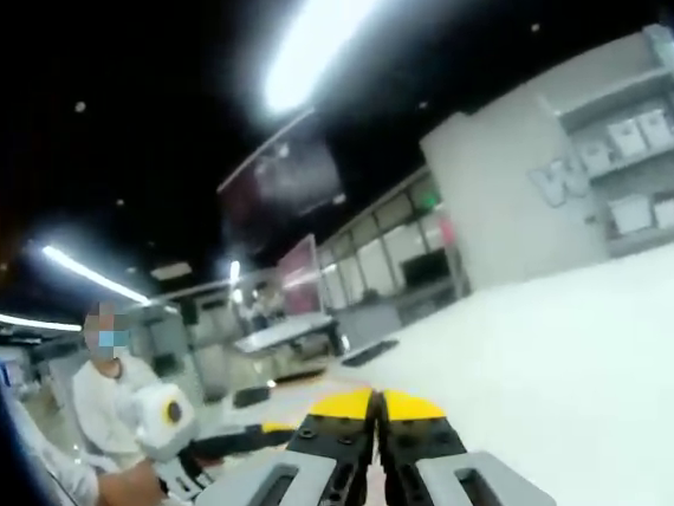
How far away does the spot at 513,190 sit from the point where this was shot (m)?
Roughly 2.270 m from the viewpoint.
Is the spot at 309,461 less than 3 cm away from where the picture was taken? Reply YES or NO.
NO
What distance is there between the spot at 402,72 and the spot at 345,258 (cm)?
Best guess: 372.9 cm.
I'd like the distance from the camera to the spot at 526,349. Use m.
The spot at 526,349 sits about 0.315 m away.
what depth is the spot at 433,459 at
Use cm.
It's about 5.1 cm away.
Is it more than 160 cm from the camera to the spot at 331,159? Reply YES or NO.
NO
